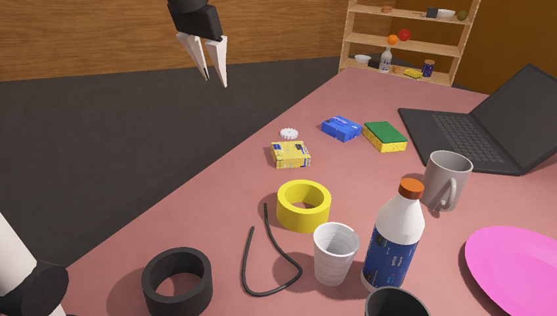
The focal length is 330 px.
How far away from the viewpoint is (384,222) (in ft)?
1.498

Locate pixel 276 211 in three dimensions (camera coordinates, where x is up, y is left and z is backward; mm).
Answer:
(-104, 3, -651)

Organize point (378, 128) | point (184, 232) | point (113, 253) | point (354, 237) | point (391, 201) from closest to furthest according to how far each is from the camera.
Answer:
1. point (391, 201)
2. point (354, 237)
3. point (113, 253)
4. point (184, 232)
5. point (378, 128)

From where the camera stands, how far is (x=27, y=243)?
139.6 cm

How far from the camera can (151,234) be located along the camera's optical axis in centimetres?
59.9

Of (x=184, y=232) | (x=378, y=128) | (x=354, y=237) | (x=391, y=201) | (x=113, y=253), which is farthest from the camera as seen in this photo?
(x=378, y=128)

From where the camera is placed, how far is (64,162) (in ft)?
6.225

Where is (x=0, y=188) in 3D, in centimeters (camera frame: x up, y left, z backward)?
(-15.3, 139.3, -167.8)

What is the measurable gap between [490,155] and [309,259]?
0.616 meters

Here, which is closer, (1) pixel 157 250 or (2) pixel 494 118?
(1) pixel 157 250

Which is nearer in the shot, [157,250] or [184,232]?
[157,250]

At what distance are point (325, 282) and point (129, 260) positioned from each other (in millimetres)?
319

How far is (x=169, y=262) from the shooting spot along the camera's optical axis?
0.511m

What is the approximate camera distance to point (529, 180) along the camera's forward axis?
80.7cm

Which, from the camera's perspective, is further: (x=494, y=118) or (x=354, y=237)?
(x=494, y=118)

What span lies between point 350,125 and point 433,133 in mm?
246

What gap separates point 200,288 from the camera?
45.7cm

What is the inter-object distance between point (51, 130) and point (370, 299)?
241.3 centimetres

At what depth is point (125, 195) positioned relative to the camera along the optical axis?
5.530 ft

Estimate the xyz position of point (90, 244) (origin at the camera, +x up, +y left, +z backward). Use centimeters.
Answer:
(-36.3, 79.1, -140.7)

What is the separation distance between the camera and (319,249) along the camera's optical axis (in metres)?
0.487

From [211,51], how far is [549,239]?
712mm

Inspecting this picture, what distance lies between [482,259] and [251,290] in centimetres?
39.9
